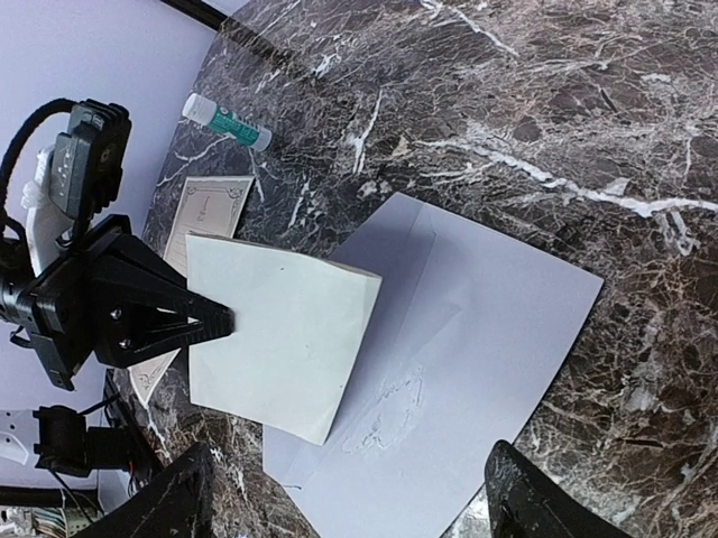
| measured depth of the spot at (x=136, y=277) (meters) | 0.176 |
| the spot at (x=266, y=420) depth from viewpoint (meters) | 0.223 |
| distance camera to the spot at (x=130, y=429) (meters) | 0.453 |
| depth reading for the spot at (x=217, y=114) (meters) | 0.310 |
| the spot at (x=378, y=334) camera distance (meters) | 0.220 |
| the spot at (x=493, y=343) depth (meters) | 0.174 |
